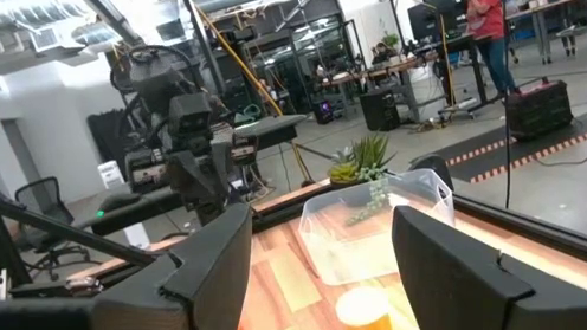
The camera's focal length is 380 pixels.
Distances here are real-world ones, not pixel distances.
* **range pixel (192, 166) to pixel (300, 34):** 510.3 centimeters.
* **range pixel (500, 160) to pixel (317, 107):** 285.6 centimeters.
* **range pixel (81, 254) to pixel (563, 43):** 615.1 centimeters.
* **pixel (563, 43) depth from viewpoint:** 492.3 centimeters.
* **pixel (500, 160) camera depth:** 288.0 centimeters.
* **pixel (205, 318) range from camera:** 6.5 centimeters.
